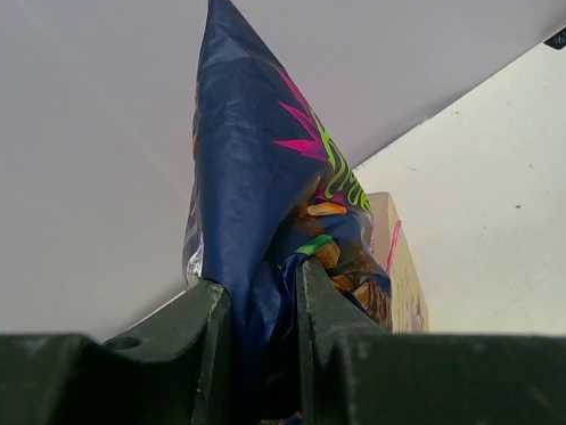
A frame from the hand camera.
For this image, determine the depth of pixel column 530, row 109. Around 703 mm.
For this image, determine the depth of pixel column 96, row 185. Around 546 mm.
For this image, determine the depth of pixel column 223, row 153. Around 138 mm.
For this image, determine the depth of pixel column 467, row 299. Around 575 mm.
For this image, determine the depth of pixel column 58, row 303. Around 637 mm.
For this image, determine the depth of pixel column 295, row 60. Around 570 mm.
